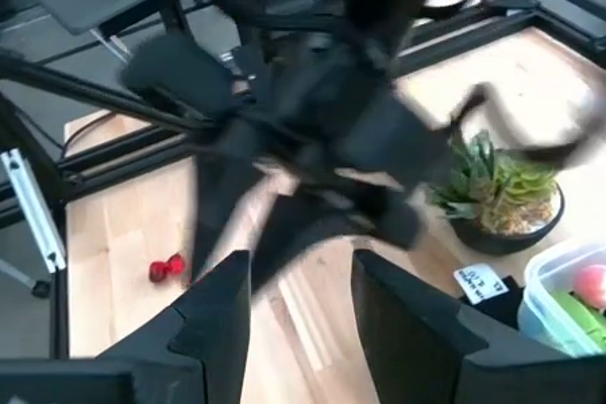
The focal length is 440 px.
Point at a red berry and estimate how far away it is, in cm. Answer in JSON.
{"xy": [158, 272], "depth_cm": 47.5}
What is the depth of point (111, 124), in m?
0.69
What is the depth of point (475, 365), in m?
0.06
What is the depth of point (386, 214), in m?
0.24
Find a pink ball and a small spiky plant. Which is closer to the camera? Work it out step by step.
Pink ball: at (599, 285), depth ≈ 33.3 cm
Small spiky plant: at (497, 189), depth ≈ 37.1 cm
Depths: 33.3 < 37.1
Closer to the camera: pink ball
